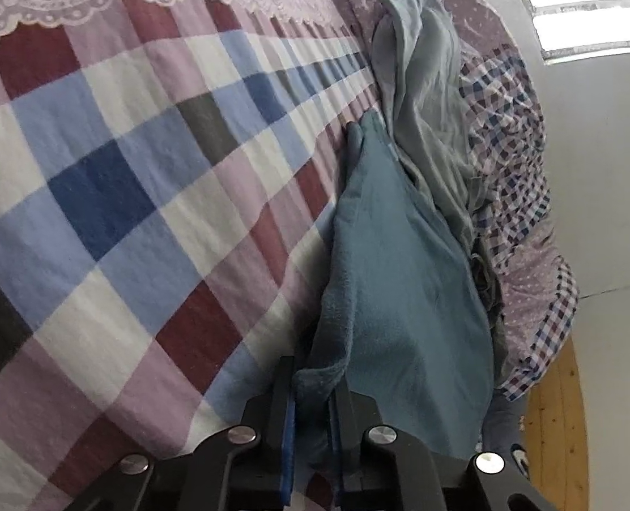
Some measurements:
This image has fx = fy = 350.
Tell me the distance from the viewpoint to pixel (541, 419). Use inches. 40.6
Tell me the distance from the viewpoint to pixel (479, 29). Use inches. 24.9
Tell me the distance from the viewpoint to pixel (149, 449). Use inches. 2.9
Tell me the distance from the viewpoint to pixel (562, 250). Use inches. 52.1
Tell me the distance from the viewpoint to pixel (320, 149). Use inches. 8.4
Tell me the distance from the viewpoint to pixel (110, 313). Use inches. 2.9
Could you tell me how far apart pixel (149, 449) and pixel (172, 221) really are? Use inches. 2.5
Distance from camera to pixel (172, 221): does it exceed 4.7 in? Nope
